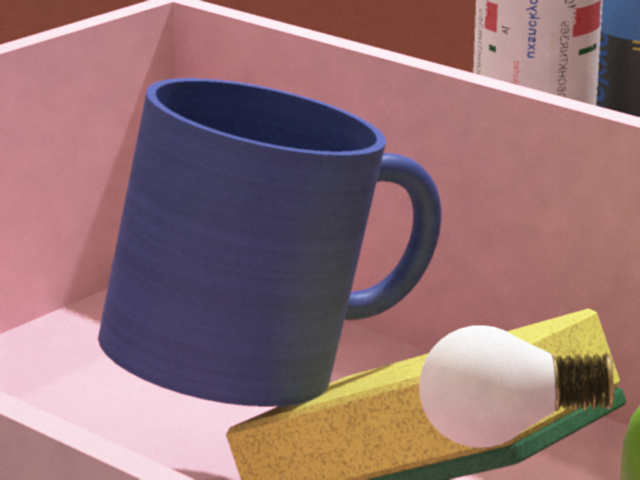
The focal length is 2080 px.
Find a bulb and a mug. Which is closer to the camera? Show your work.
Bulb: pixel (505, 385), depth ~ 59.2 cm
Mug: pixel (251, 241), depth ~ 65.4 cm
Comparison: 59.2 < 65.4
Closer to the camera: bulb
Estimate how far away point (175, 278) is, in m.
0.662
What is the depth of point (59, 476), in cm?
52.3
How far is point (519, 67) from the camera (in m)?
0.869
